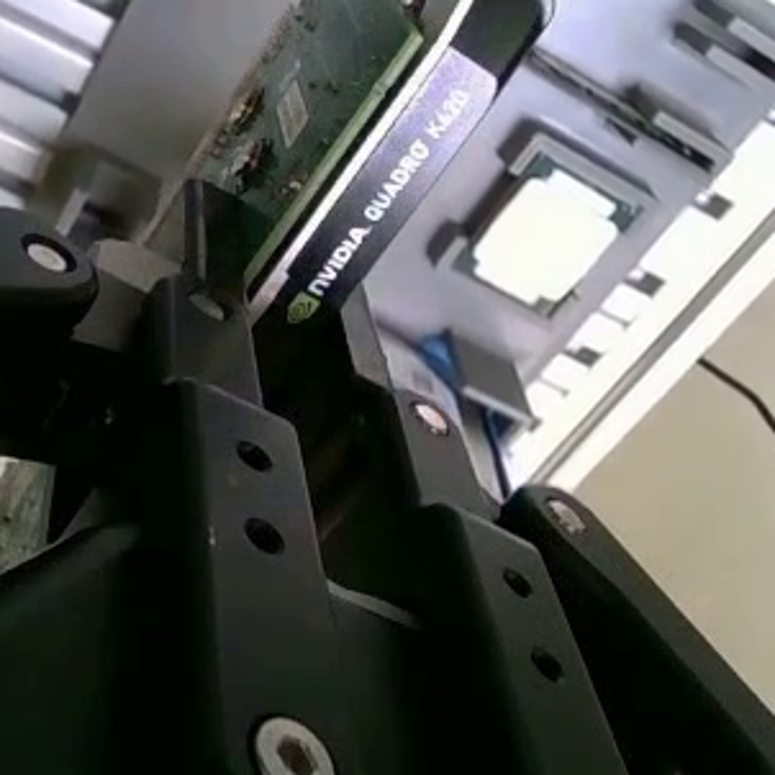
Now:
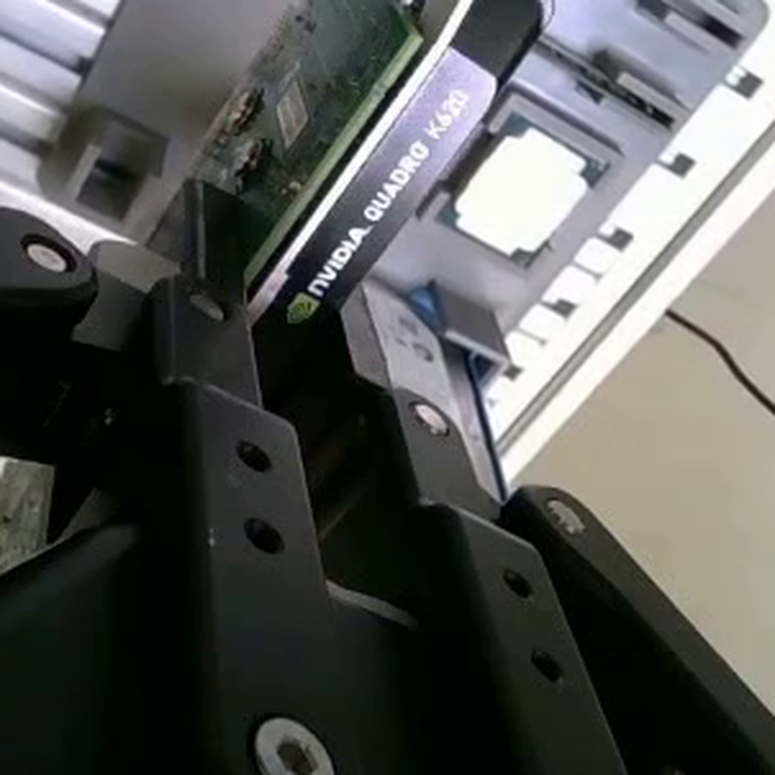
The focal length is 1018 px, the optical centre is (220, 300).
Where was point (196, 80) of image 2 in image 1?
[189, 114]
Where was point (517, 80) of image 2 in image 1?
[541, 117]
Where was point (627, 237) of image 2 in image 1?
[658, 282]
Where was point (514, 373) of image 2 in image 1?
[534, 425]
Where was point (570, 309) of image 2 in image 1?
[595, 358]
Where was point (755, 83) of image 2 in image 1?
out of view
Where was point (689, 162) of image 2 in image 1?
[725, 204]
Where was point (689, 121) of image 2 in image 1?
[729, 163]
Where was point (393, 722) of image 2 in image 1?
on the gripper
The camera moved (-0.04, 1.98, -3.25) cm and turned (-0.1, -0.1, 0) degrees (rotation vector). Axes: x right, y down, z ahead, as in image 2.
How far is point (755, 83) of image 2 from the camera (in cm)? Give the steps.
Same point in image 1: out of view, so can't triangulate
Depth ≈ 40.1 cm
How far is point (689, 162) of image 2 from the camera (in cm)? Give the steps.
Same point in image 1: (725, 204)
Lens distortion: small
Corrected for the turn = (725, 204) rotated by (0.1, 0.1, 0) degrees = (727, 202)
Parallax in y = 202 - 162 = 40 px
Pixels from centre = 202 - 300 = -98 px
Depth = (focal length × move down - pixels from centre × move ahead) / parallax = (1018 × 1.98 - (-98) × (-3.25)) / 40 = (2015.64 - 318.5) / 40 = 1697.14 / 40 = 42.4 cm
